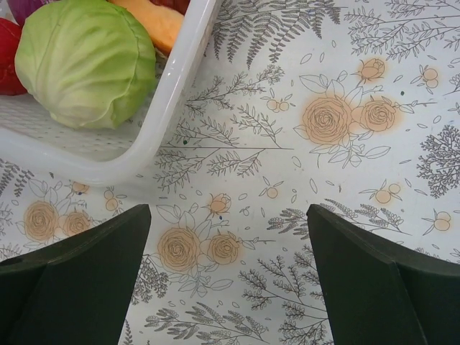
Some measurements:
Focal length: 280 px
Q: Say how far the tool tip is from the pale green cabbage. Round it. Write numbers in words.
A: fourteen centimetres
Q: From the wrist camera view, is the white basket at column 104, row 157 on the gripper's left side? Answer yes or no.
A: yes
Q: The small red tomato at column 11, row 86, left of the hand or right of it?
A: left
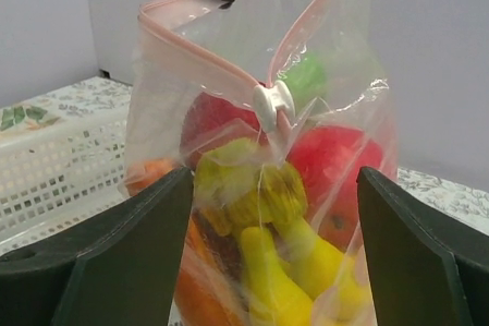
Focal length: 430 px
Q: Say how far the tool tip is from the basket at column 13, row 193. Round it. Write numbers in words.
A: forty-four centimetres
